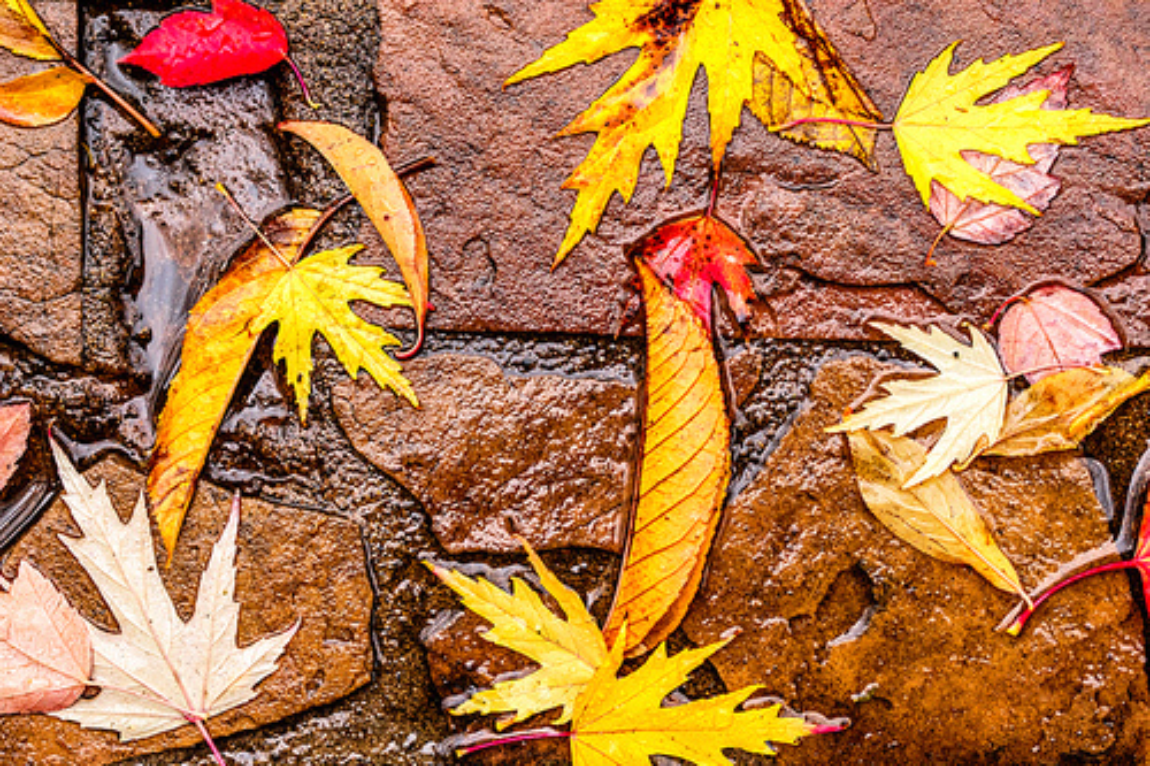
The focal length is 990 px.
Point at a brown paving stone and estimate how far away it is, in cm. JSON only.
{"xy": [502, 452], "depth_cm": 26.7}
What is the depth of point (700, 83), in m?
0.269
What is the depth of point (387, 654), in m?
0.266
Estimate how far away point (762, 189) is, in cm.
27.0
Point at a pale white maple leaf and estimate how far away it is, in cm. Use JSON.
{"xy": [152, 626], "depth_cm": 25.5}
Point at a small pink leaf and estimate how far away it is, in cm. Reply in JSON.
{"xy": [1006, 175], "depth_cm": 26.6}
